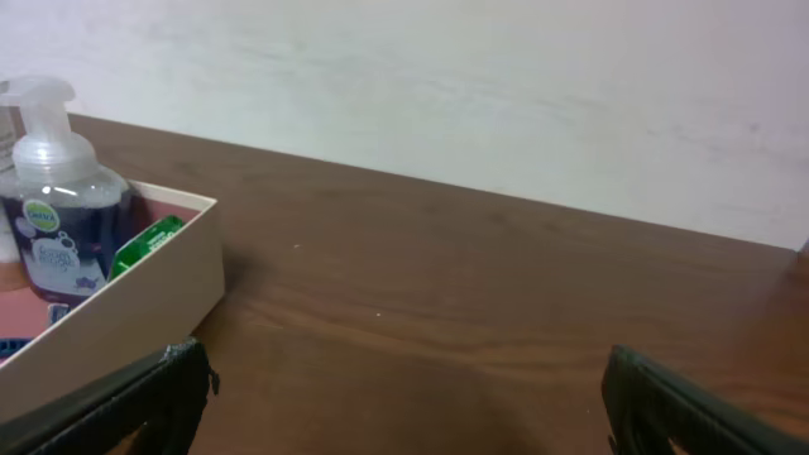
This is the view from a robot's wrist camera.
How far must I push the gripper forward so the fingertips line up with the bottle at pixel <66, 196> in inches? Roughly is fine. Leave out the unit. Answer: 7
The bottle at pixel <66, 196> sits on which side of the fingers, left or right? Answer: left
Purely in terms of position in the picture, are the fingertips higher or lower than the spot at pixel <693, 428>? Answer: higher
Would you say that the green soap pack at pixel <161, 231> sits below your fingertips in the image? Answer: no
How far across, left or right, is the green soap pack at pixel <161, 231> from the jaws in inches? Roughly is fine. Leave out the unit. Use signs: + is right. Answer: -6
